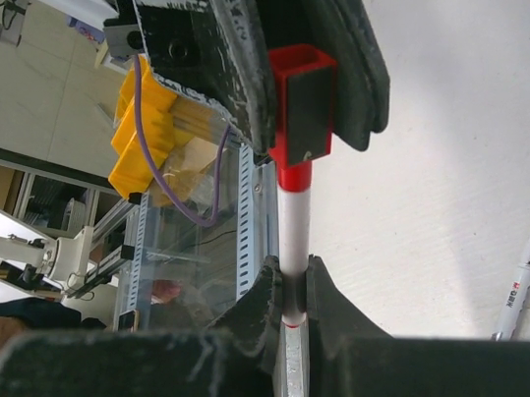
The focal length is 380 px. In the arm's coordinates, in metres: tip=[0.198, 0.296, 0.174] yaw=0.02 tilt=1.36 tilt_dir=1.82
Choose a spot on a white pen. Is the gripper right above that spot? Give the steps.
White pen: at (509, 314)
Where the gripper would land: (477, 306)
Error right in the picture ≈ 0.023 m
Error up in the picture ≈ -0.008 m
Picture right, in the arm's axes = (cos(yaw), sin(yaw)) = (cos(0.02), sin(0.02)) = (1.000, 0.020)
Picture up, in the arm's axes = (-sin(yaw), cos(yaw)) = (-0.020, 1.000)
Move = error right * picture right + error up * picture up = 0.023 * (1.000, 0.020) + (-0.008) * (-0.020, 1.000) = (0.023, -0.008) m
Target = tip + move = (0.198, 0.296) + (0.023, -0.008) = (0.221, 0.288) m
Length of the move = sqrt(0.023^2 + (-0.008)^2) = 0.024 m
Lined up (within 0.02 m)? 0.024 >= 0.02, so no
